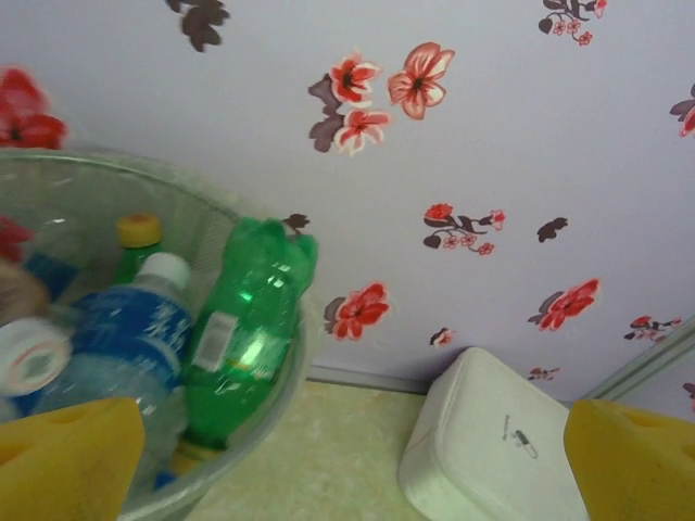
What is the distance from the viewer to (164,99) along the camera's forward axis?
1.207ft

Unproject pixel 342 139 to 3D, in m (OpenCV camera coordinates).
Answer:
(-0.005, -0.119, 0.422)

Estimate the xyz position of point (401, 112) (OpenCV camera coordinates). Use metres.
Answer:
(0.052, -0.143, 0.413)

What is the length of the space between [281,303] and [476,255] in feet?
1.193

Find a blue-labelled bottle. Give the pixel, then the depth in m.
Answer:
(130,335), 0.233 m

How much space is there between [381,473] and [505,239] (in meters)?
0.346

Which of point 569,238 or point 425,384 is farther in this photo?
point 425,384

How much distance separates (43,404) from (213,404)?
0.271 ft

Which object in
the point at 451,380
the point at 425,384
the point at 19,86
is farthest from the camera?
the point at 425,384

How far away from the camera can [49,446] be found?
6.7cm

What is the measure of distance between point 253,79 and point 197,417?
0.910 feet

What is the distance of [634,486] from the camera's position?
0.074 meters

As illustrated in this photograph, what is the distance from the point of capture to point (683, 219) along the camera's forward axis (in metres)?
0.575

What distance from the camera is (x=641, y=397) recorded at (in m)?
0.804

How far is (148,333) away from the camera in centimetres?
23.8

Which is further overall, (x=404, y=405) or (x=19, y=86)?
(x=404, y=405)

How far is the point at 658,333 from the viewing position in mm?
758

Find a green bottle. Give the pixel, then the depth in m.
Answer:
(244, 326), 0.250 m

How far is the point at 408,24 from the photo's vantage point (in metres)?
0.362
